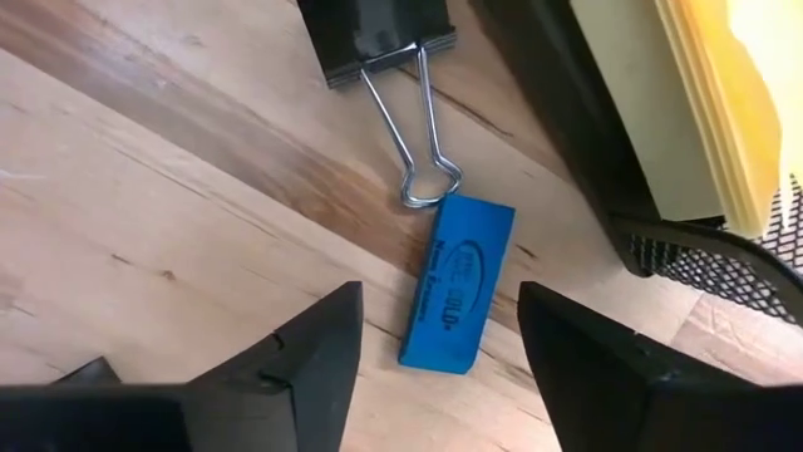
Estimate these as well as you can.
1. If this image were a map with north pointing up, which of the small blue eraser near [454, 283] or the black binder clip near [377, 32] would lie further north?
The black binder clip
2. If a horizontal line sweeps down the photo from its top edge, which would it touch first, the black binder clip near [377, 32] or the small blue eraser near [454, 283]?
The black binder clip
